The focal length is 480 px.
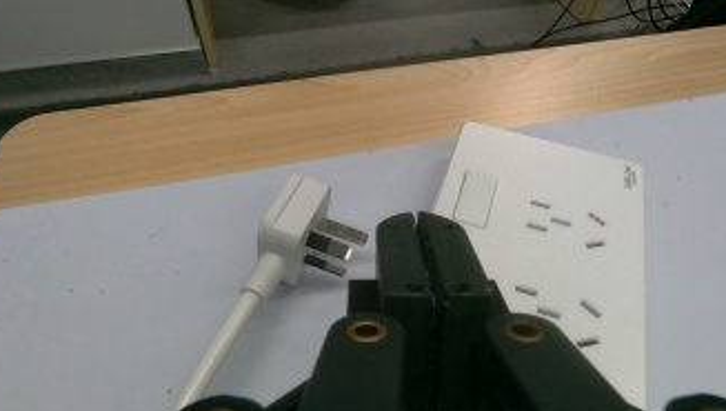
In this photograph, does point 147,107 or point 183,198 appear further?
point 147,107

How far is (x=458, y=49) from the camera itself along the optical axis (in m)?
1.431

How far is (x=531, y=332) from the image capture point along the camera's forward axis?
72 mm

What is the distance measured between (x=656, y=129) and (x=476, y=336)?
0.842 ft

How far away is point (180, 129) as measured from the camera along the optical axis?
29.4cm

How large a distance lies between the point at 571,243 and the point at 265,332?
12.7 cm

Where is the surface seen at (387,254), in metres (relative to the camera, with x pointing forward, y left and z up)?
(0.089, -0.004, -0.009)

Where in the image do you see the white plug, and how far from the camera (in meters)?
[300, 232], 0.179 meters

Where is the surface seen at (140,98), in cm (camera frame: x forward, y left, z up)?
(123.4, 56.3, 26.9)

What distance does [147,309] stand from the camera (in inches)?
7.57

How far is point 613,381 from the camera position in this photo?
0.155 m

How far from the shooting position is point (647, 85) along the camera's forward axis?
339mm

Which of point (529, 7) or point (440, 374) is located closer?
point (440, 374)

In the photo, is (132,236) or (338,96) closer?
(132,236)

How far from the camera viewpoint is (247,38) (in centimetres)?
143.1

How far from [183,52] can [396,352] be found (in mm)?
1454

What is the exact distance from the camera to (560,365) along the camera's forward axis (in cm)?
6.3

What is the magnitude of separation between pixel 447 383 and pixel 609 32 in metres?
1.730
